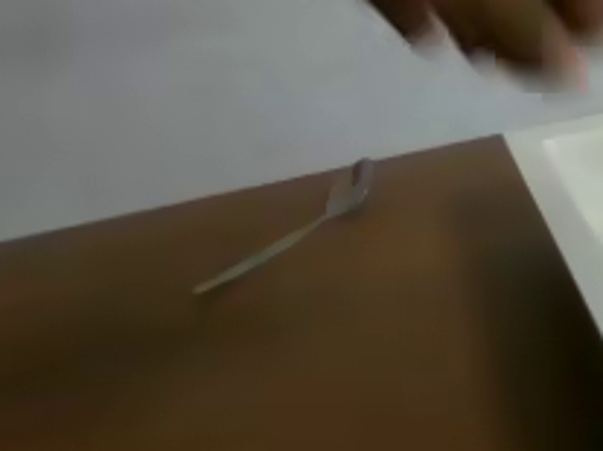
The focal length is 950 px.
Q: Less than 11 cm from the camera: is that where pixel (531, 30) is?
A: no
Q: Find the real distance, not the image one, between pixel (310, 274) and pixel (531, 30). Answer in centimeters.
A: 26.7 cm
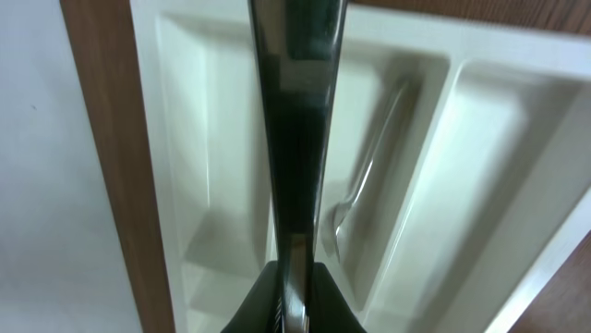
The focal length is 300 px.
Q: Less than 70 cm from the camera: is that where pixel (244, 186) is?
A: yes
Q: Find the real distance, not the image one, between pixel (492, 218) and pixel (244, 186). Answer in centimeters.
A: 23.2 cm
